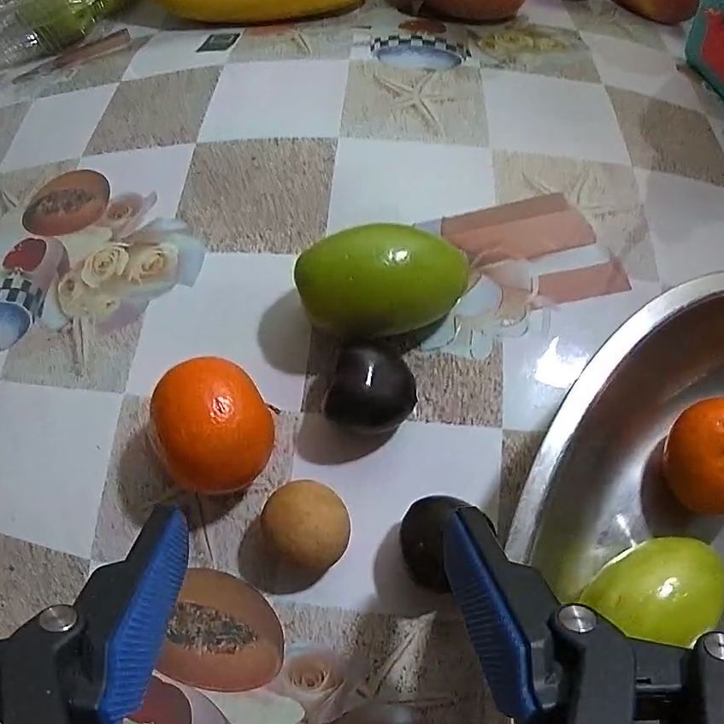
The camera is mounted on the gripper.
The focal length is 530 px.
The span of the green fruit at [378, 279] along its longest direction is 5.5 centimetres.
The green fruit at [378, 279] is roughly 3.4 centimetres across.
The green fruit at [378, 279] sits 15.2 centimetres from the camera.
